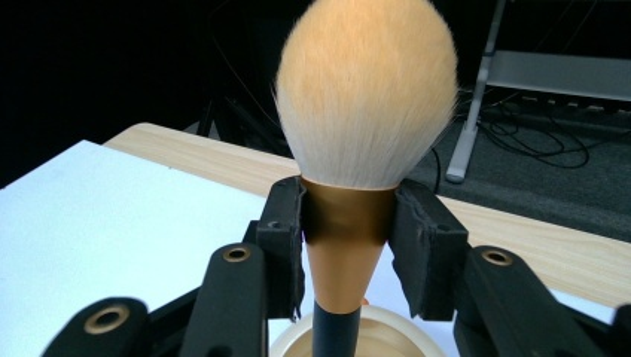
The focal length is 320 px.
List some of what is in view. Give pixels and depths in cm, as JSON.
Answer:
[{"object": "brush", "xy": [357, 149], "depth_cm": 7.8}]

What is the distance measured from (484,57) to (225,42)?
3.330ft

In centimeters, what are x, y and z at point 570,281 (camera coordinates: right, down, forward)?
(23.0, 9.3, 28.9)

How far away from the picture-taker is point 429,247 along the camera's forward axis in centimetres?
7.0

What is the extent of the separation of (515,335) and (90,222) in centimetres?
44.5

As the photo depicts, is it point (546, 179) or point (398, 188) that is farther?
point (546, 179)

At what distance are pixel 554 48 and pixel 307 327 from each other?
1.628 m

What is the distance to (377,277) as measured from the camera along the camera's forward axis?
289 mm

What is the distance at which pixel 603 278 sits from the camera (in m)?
0.288

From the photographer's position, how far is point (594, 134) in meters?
1.438

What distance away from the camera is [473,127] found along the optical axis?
1.496 meters

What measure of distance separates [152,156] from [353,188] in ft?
1.614

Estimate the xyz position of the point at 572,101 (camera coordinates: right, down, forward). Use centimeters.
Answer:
(125.2, -37.3, 156.3)

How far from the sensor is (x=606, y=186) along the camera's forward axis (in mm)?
1224

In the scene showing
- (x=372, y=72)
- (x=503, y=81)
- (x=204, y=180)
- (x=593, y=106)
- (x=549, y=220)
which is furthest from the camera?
(x=593, y=106)

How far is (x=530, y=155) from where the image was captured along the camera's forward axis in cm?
139.2

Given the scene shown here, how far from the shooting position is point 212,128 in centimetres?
148.8

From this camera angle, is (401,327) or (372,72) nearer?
(372,72)
